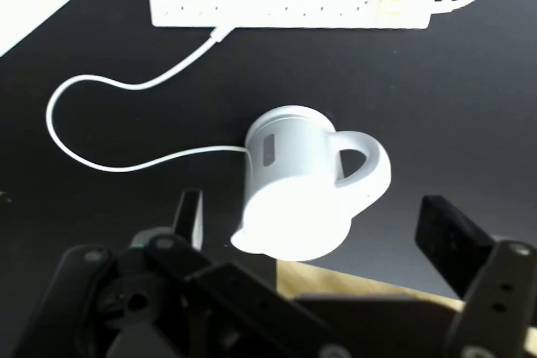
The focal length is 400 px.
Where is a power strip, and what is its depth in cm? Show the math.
Position in the image: (193, 2)
Edge pixels: (150, 3), (434, 3)
Size in pixels = 434 - 150 = 284 px
Actual size ≈ 32.7 cm
Depth = focal length * actual size / size in pixels = 400 * 32.7 / 284 = 46.1 cm
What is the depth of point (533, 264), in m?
0.109
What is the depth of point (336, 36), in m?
0.516
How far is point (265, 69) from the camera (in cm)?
54.7
